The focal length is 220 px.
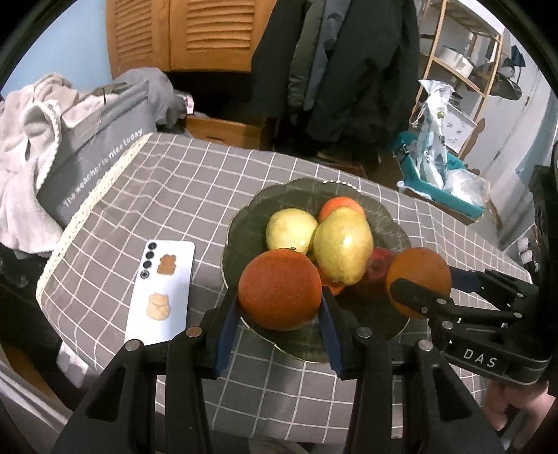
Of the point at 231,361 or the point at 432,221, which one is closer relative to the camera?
the point at 231,361

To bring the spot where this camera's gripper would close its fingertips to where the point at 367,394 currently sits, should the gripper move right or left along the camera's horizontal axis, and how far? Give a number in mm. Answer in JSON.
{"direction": "right", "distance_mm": 26}

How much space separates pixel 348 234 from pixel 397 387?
0.206 metres

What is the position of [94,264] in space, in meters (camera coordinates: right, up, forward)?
(-0.261, -0.042, 0.220)

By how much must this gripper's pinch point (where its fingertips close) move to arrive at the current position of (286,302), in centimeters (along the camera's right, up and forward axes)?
(0.4, 0.4, -3.6)

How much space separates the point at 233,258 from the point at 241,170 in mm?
182

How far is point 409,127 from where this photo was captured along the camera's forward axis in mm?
587

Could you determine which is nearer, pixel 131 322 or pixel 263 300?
pixel 263 300

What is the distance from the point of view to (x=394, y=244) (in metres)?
0.275

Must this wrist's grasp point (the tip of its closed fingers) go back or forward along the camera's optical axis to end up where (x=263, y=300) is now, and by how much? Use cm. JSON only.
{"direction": "back", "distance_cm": 3.5}

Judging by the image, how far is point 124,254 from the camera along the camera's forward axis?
0.246 metres

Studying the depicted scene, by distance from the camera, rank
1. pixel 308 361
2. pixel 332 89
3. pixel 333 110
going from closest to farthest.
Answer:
pixel 308 361
pixel 332 89
pixel 333 110

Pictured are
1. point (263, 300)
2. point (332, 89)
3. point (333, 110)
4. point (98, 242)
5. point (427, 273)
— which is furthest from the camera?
point (333, 110)

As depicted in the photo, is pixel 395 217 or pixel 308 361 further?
pixel 395 217

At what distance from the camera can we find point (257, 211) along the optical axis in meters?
0.266

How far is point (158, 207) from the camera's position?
29.7 cm

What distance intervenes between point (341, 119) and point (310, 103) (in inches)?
3.67

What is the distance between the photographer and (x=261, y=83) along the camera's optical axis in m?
0.482

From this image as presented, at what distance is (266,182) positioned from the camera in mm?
347

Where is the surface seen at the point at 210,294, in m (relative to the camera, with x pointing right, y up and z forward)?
(-0.082, -0.072, 0.245)

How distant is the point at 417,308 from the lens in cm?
11.7

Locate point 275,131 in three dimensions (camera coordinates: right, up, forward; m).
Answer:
(-0.010, 0.421, 0.795)

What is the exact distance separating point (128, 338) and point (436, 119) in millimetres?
755

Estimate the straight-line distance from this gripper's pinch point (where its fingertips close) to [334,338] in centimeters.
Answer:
6.0

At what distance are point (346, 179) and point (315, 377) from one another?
315 millimetres

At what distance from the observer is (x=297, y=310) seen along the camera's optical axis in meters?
0.095

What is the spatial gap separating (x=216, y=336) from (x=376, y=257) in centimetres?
20.6
